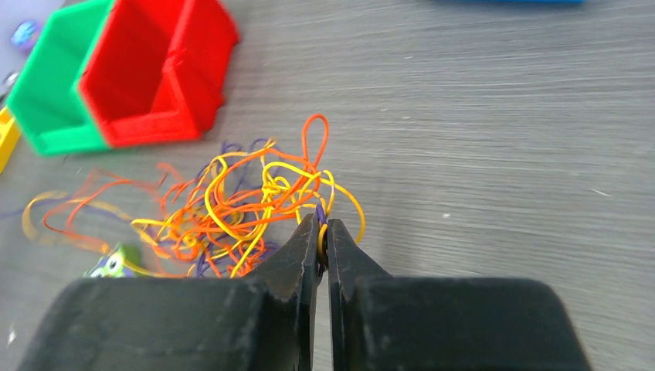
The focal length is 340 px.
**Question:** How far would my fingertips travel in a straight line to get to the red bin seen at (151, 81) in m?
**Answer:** 0.360 metres

